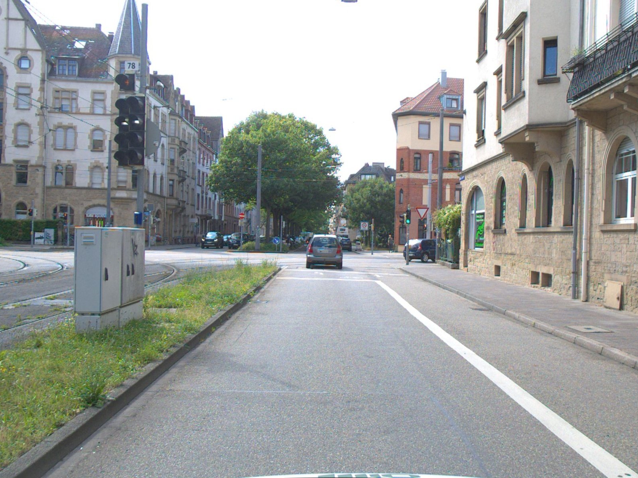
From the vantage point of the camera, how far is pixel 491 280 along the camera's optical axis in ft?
77.2

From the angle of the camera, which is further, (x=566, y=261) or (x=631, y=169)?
(x=566, y=261)

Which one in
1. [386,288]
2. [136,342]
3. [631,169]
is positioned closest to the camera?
[136,342]

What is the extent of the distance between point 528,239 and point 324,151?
183 feet

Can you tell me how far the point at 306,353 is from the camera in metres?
8.55

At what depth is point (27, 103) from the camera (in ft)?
208

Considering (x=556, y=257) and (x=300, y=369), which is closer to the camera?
(x=300, y=369)

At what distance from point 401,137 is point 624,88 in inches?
2259

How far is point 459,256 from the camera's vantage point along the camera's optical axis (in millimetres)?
31079

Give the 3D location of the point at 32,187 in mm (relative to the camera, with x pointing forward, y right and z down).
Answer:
(63393, -27902, -4791)

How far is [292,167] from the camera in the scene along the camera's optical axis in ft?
208

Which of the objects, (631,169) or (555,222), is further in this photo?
(555,222)

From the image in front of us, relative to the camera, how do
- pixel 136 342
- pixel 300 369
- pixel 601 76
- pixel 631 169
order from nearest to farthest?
pixel 300 369, pixel 136 342, pixel 601 76, pixel 631 169

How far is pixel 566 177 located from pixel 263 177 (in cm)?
4619

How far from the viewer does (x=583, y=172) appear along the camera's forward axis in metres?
16.6

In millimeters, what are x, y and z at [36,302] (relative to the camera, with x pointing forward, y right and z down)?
(13143, -5692, 1220)

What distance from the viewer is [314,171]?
7603 cm

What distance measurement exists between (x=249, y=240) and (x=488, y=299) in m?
53.7

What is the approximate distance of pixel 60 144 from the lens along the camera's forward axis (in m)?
64.7

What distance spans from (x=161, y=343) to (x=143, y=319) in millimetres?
2737

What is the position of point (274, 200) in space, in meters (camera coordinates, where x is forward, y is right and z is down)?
(66.86, -4.59, -3.83)

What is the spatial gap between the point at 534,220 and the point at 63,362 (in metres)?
16.8

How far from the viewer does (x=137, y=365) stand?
706cm
